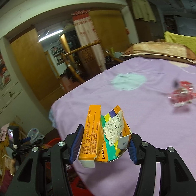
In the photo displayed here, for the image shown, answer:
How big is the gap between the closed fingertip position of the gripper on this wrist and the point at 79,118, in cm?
17.1

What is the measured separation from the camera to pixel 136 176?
0.110m

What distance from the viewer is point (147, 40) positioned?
1.784 metres

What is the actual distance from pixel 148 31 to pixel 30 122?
10.162ft

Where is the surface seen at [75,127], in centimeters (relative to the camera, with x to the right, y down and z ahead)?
(-6.7, 8.6, 25.5)

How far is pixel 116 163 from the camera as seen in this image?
144 mm

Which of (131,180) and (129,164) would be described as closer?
(131,180)

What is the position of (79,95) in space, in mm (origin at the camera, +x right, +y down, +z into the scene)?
(-82, -11, 401)

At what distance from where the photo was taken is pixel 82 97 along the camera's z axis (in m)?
0.383

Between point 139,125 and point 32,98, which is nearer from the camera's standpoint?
point 139,125

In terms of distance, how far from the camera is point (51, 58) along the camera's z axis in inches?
174.84

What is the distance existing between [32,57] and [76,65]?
230.5 centimetres

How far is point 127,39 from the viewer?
2160 mm

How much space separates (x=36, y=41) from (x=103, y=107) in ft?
5.687

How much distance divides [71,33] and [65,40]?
0.434m

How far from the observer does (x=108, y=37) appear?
6.061 feet

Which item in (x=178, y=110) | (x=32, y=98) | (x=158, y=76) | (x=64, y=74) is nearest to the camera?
(x=178, y=110)

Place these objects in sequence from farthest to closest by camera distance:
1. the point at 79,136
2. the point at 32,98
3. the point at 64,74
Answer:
the point at 64,74
the point at 32,98
the point at 79,136

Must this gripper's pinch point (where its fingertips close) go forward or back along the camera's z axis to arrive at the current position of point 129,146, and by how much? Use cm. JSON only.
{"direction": "back", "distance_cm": 4.0}

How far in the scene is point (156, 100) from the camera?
24.2 cm

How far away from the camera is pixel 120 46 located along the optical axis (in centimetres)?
211.9

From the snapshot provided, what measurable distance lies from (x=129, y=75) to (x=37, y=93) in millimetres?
1654

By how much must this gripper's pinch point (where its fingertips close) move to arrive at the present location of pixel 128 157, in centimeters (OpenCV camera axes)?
(4.9, 7.3, 2.2)

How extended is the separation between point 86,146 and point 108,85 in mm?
327

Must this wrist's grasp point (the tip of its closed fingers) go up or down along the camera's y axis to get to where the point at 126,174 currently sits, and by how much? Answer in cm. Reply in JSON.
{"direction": "down", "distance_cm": 9.4}

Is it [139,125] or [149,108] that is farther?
[149,108]

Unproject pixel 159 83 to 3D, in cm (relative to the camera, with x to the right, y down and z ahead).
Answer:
(23.6, -6.1, 29.8)
